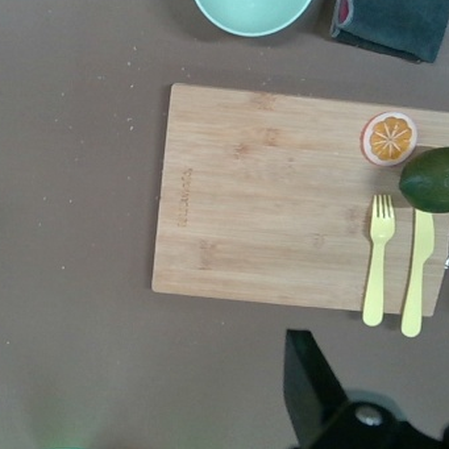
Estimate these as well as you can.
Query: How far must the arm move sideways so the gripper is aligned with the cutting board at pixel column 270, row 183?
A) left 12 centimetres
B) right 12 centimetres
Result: B)
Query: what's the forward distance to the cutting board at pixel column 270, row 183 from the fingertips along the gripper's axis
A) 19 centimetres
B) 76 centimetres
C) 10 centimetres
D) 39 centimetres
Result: D)
